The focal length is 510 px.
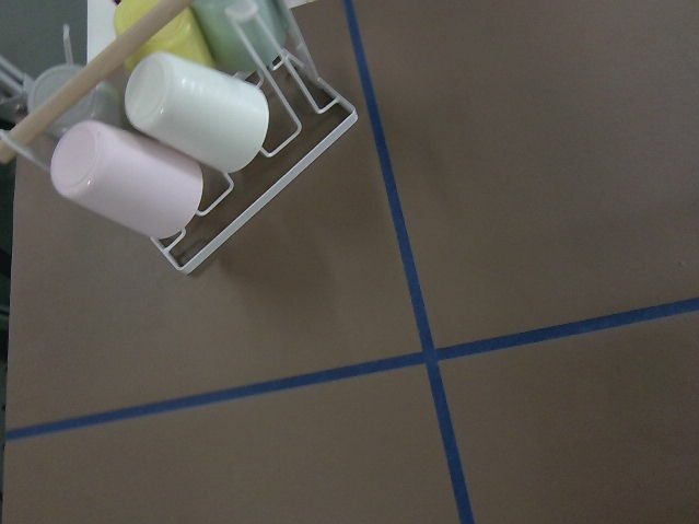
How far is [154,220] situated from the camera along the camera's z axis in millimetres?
386

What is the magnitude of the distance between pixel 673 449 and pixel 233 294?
0.367m

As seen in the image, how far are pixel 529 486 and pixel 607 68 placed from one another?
0.362 metres

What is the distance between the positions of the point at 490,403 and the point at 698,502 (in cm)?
15.2

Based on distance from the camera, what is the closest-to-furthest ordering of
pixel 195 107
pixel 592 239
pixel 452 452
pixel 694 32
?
pixel 195 107, pixel 452 452, pixel 592 239, pixel 694 32

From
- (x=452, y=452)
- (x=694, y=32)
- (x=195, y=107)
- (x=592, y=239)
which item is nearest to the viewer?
(x=195, y=107)

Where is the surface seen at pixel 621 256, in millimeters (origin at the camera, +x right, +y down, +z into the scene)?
(217, -4, 405)

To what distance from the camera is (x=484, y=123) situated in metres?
0.463

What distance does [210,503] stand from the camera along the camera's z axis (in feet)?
1.352

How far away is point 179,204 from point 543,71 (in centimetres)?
34.2

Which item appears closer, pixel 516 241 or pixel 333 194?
pixel 516 241

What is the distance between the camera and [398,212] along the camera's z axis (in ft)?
1.489

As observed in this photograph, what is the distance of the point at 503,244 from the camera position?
16.81 inches

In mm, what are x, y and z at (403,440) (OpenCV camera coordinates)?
(42, 140, 398)

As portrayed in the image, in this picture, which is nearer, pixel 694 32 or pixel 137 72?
pixel 137 72

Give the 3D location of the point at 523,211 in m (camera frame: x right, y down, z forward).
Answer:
(0.147, -0.043, 0.432)

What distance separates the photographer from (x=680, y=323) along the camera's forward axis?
0.383 metres

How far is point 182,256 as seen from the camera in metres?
0.482

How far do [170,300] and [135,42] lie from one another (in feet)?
0.734

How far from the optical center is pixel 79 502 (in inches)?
17.08

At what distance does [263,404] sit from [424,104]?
30.9 cm

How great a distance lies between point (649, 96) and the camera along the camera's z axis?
439 millimetres

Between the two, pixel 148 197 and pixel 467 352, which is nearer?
pixel 148 197
